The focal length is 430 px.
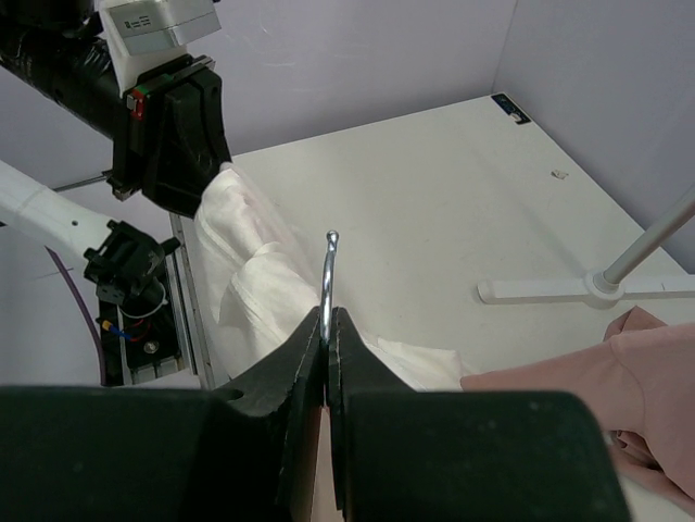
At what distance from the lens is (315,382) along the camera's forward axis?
0.276 feet

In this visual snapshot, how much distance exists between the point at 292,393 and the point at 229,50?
756 millimetres

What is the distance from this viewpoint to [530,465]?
0.030m

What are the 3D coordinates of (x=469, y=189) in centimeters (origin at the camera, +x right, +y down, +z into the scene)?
(21.9, -14.0, 76.5)

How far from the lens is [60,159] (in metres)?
0.733

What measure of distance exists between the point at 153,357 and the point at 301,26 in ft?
1.889

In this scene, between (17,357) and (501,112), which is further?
(501,112)

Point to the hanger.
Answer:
(329, 272)

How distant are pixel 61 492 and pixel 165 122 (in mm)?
278

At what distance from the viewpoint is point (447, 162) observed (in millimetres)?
809

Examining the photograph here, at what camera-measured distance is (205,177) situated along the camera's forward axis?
303mm

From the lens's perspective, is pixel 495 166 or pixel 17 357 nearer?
pixel 17 357

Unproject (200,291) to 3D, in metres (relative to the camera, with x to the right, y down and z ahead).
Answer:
(-0.226, 0.038, 0.651)

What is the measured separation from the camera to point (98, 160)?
0.761 meters

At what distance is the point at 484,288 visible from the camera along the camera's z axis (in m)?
0.620

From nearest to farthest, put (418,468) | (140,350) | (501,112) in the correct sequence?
1. (418,468)
2. (140,350)
3. (501,112)

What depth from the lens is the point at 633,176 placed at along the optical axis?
2.344 ft
